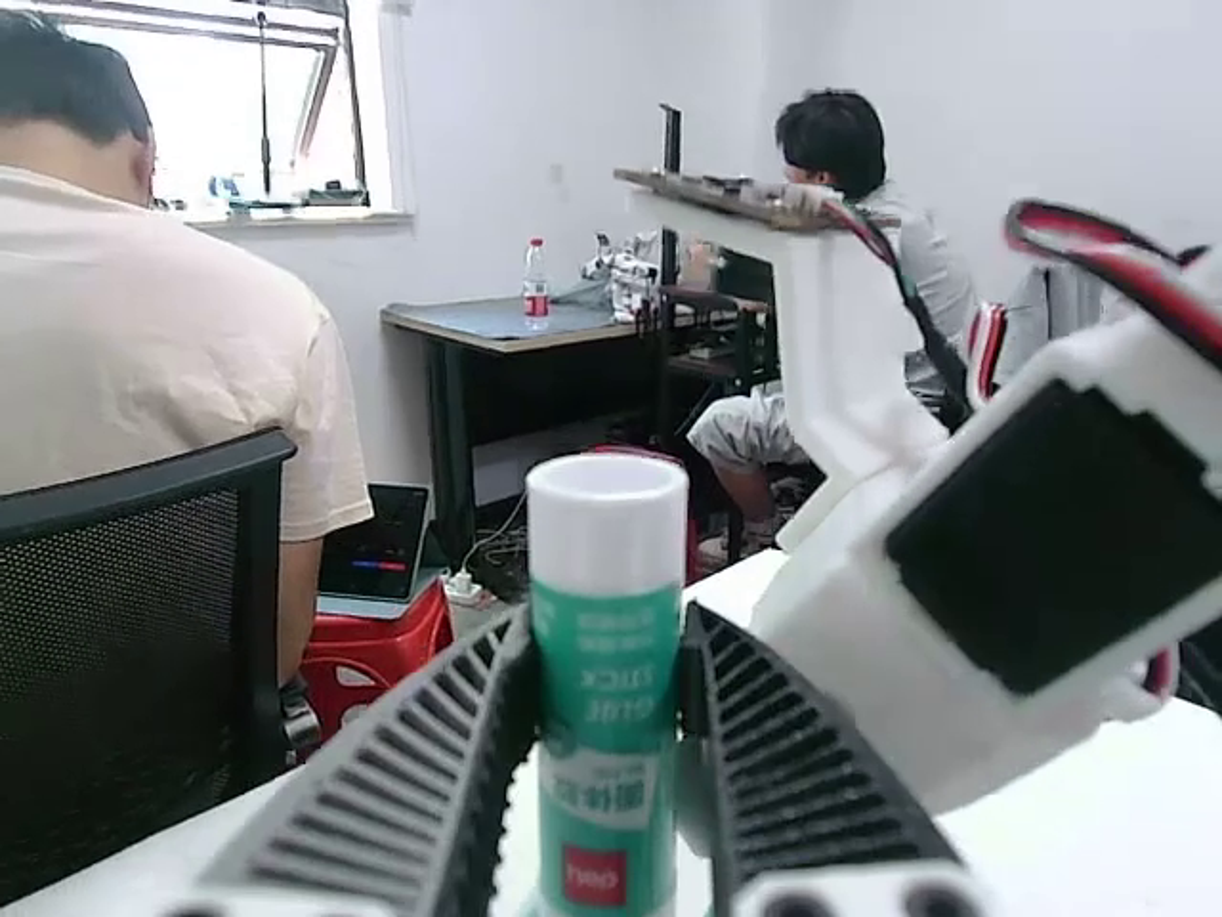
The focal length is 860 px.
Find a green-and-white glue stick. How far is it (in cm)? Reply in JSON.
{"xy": [608, 690], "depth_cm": 10.9}
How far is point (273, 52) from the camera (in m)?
2.01
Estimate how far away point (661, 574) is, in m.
0.11
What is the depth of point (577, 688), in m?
0.11
